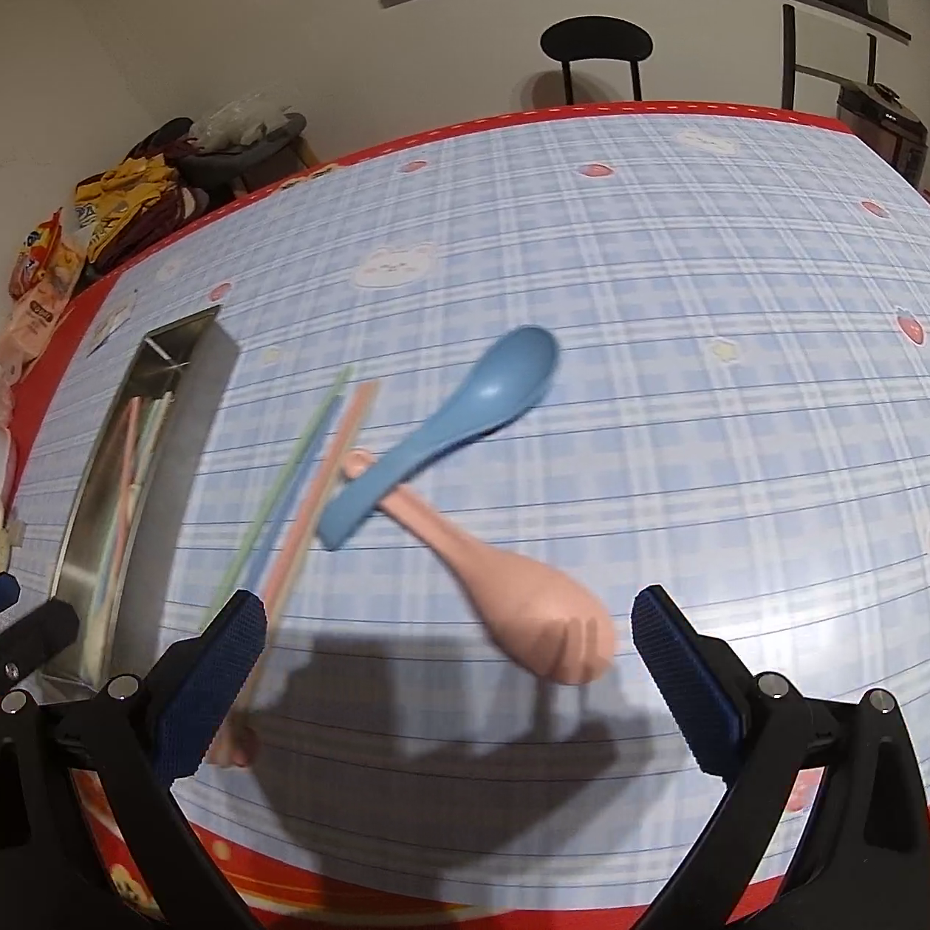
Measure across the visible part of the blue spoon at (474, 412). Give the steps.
Actual span ≈ 14.6 cm
Edge pixels: (332, 550), (553, 336)
Apparent span = √((553 − 332)² + (550 − 336)²) = 308 px
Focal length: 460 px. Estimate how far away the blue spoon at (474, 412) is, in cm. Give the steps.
Distance from the camera = focal length × actual span / apparent span = 460 × 14.6 / 308 = 21.8 cm
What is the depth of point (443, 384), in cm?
24.0
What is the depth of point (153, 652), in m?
0.212
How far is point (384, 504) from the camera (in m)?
0.206
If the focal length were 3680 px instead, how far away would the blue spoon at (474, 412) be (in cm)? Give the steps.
Distance from the camera = focal length × actual span / apparent span = 3680 × 14.6 / 308 = 174.4 cm
